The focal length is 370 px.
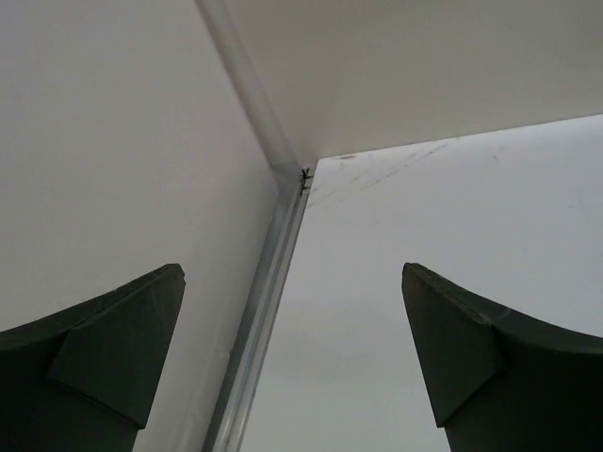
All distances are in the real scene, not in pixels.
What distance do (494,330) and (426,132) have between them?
580 millimetres

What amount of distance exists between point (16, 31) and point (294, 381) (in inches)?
16.39

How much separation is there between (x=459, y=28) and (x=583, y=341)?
1.713 ft

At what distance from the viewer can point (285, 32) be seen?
0.528 metres

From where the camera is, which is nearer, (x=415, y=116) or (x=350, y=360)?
(x=350, y=360)

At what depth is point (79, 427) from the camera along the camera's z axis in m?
0.083

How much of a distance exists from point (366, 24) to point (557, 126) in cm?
31.5

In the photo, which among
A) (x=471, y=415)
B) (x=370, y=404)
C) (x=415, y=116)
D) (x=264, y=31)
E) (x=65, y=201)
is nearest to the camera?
(x=471, y=415)

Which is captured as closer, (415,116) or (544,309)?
(544,309)

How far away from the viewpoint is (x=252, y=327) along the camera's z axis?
0.535m

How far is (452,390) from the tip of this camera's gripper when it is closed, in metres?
0.073

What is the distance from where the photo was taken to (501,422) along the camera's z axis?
0.076 m

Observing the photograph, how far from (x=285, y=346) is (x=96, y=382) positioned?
0.378 meters

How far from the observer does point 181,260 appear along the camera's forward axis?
45.8 cm

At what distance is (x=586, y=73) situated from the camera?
489 mm

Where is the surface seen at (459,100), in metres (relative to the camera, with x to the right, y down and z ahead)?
(0.234, -0.198, 0.552)

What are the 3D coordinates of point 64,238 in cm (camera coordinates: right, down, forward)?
(-20.9, 0.6, 31.8)

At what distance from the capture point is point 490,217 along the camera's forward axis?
0.472 m

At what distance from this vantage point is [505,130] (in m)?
0.564

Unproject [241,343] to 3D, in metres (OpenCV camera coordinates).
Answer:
(-0.092, 0.164, 0.539)

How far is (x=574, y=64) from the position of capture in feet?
1.588

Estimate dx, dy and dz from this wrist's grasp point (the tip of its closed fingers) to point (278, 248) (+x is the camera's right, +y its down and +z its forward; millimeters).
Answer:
(-38, 12, 474)

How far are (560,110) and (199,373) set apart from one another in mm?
626

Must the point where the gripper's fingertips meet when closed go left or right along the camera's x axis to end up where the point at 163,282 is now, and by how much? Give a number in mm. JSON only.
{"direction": "left", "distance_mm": 45}

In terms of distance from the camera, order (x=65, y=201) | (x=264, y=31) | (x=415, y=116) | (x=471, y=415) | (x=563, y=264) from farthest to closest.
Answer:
(x=415, y=116)
(x=264, y=31)
(x=563, y=264)
(x=65, y=201)
(x=471, y=415)

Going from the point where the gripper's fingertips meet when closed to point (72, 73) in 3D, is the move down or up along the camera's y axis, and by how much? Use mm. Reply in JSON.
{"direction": "up", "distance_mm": 161}

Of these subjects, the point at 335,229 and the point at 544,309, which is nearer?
the point at 544,309
